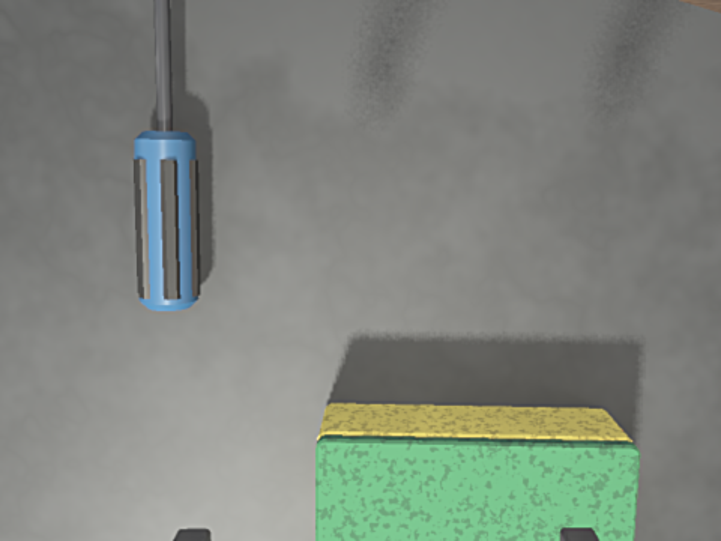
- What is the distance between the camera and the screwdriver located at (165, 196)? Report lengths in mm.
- 256 millimetres.
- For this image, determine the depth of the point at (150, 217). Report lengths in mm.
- 258 millimetres.
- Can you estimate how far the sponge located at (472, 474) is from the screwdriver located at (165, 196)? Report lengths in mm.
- 147 millimetres.
